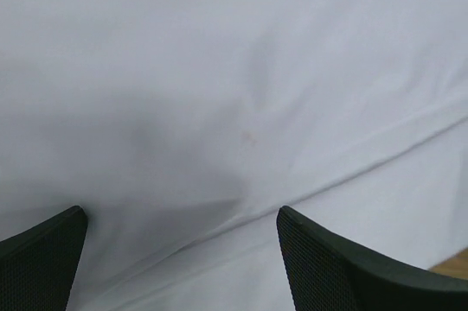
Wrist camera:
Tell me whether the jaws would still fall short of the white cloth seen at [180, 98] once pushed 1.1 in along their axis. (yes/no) yes
